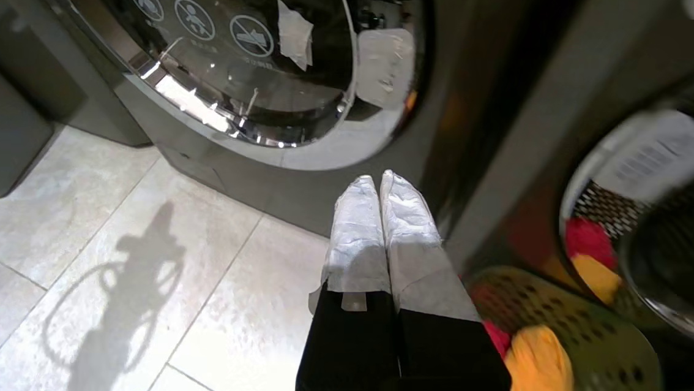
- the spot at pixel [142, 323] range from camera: 86 cm
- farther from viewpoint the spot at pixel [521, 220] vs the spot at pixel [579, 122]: The spot at pixel [521, 220]
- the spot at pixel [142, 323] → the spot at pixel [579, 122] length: 90 cm
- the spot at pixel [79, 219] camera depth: 98 cm
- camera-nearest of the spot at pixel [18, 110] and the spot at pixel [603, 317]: The spot at pixel [603, 317]
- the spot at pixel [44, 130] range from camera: 107 cm
